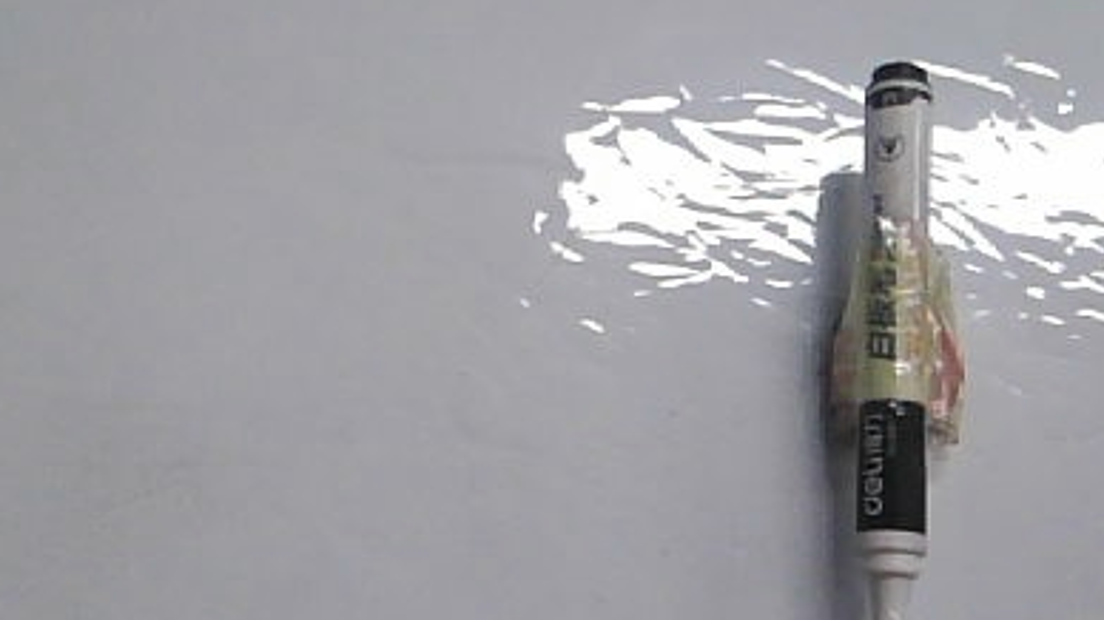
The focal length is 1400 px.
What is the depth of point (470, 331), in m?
0.319
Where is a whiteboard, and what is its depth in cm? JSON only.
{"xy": [266, 231], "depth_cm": 32.3}
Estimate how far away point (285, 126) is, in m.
0.333
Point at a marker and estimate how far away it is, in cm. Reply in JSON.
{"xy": [892, 282], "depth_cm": 30.5}
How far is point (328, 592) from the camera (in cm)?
29.5
